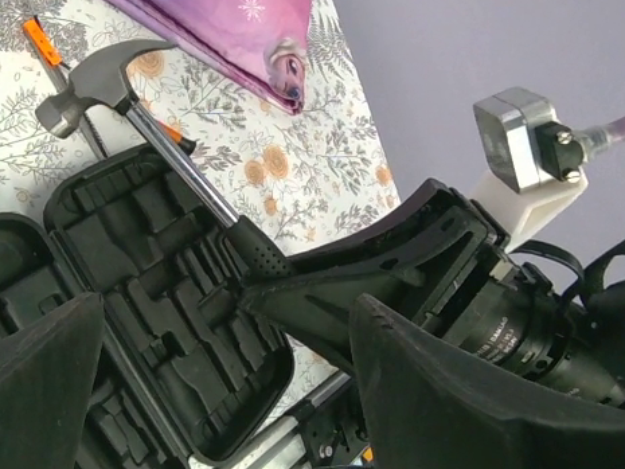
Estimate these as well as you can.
1. Would the hammer at <97, 81> be too far away for the gripper fingertips to reach if they can move at most 30 cm in a straight line?
Nope.
2. Which way across the photo must the case at <194, 372> be dragged so that it reaches the hammer at <97, 81>? Answer right or left.
Left.
3. Moving the hammer at <97, 81> so it sits at the case at <194, 372>: farther from the camera, or closer to the camera?
Farther.
4. Down or up in the picture: which way must the case at <194, 372> go to end up at the hammer at <97, 81>?
Up.
